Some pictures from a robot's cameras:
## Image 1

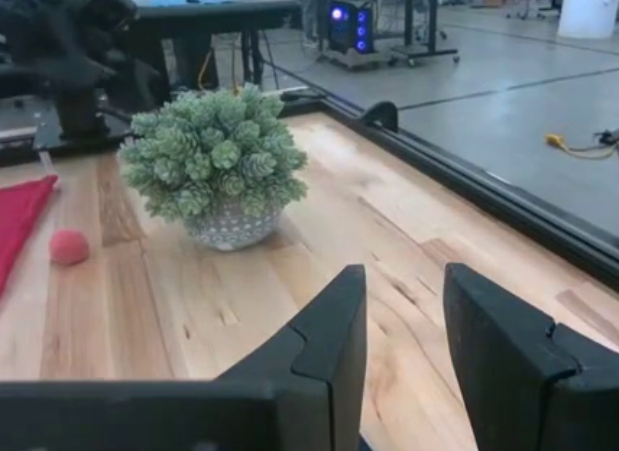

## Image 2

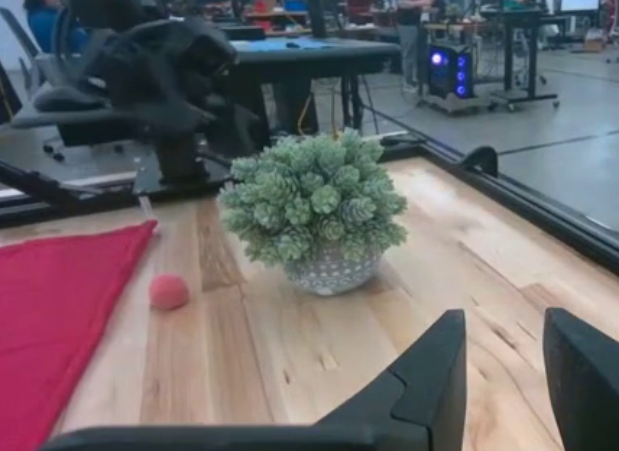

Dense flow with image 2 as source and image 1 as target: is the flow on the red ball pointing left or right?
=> left
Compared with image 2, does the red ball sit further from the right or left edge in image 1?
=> right
